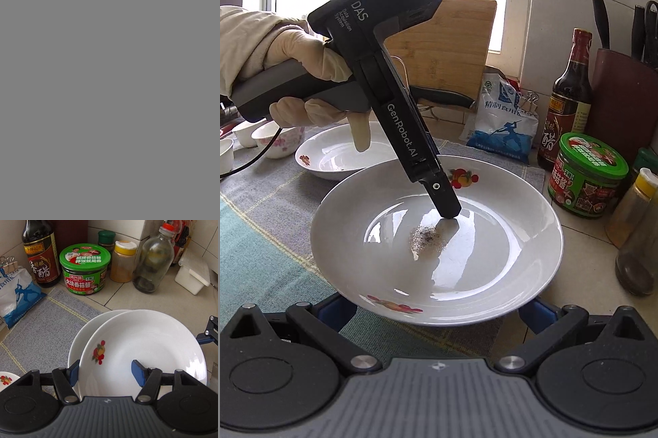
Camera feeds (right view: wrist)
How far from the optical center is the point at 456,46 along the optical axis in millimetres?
394

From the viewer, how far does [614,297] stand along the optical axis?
19.9cm

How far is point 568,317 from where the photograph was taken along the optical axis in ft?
0.26

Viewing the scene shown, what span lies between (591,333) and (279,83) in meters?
0.24

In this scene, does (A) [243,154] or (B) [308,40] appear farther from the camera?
(A) [243,154]

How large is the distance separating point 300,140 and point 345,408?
44.7 centimetres

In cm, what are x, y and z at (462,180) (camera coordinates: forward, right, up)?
(22.1, 2.0, 3.4)

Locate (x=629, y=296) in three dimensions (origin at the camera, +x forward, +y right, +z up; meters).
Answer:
(0.198, 0.201, -0.078)

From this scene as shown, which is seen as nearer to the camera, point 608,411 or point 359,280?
point 608,411

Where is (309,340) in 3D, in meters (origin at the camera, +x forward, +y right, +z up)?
(0.066, -0.042, -0.038)

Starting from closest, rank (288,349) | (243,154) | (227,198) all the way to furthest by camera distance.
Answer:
(288,349)
(227,198)
(243,154)

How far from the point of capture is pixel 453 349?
162 mm

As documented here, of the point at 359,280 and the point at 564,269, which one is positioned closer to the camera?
the point at 359,280

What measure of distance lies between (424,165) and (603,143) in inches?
12.13

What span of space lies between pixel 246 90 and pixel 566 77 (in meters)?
0.40

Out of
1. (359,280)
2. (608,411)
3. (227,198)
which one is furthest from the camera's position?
(227,198)

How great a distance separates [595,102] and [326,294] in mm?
423

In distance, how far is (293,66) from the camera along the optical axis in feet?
0.44

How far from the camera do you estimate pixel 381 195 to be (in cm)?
20.0

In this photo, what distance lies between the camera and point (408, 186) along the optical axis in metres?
0.21

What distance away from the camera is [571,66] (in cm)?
28.5

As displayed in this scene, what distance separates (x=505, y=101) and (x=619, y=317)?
41.6 centimetres

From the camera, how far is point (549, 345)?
62mm
